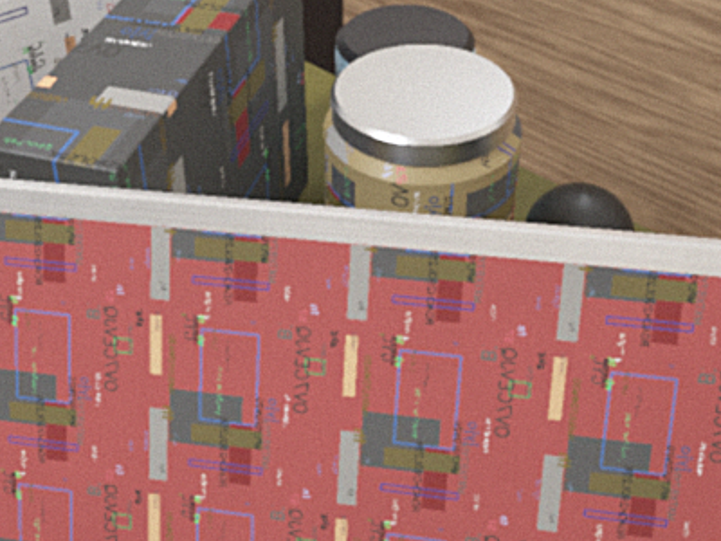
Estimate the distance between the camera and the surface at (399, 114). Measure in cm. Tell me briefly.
The depth is 47.6 cm.
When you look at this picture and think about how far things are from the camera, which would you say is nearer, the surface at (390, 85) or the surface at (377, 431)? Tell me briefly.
The surface at (377, 431) is in front.
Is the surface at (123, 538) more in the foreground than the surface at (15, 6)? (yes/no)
Yes.
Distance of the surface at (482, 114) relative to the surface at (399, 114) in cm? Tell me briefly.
Somewhere around 3.5 cm.
